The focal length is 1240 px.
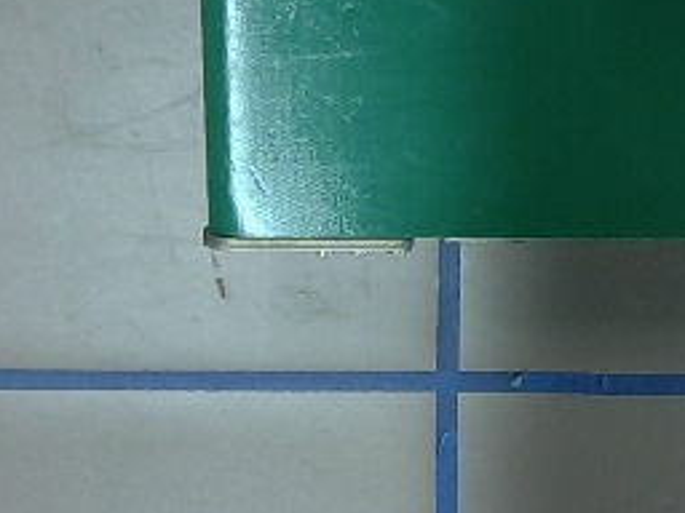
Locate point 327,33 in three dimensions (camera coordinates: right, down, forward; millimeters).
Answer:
(-6, -83, 460)

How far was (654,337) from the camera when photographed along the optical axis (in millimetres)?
561

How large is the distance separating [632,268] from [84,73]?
0.842ft

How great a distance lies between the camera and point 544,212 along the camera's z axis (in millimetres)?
473

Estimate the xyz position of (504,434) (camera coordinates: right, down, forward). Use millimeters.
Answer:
(75, 82, 581)

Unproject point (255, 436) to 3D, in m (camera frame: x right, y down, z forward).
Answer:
(-0.039, 0.082, 0.591)

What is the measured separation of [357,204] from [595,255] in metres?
0.132

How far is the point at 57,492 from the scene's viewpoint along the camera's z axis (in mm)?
606

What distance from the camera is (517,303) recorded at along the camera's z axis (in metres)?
0.561

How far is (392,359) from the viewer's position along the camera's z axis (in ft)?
1.883

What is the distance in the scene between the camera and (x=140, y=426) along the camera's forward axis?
0.593m

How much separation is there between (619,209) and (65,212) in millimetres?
247

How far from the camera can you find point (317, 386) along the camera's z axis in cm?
58.1

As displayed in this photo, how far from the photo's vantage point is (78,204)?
0.563 metres

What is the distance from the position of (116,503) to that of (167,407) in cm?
5.4

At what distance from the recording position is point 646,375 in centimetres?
56.7
